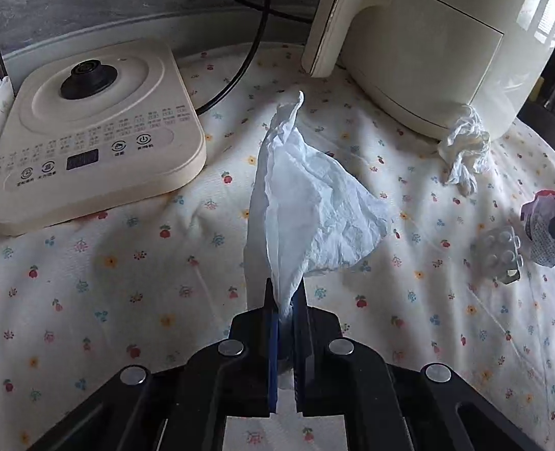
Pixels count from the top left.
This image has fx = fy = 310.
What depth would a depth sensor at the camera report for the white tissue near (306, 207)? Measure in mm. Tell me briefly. Depth: 118 mm.
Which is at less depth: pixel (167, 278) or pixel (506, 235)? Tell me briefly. The nearer one is pixel (167, 278).
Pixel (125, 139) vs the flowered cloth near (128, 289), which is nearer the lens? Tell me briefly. The flowered cloth near (128, 289) is in front.
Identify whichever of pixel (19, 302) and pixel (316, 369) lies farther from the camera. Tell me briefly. Pixel (19, 302) is farther.
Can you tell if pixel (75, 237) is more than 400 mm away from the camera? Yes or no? no
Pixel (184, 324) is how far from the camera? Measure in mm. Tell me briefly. 155 mm, roughly.
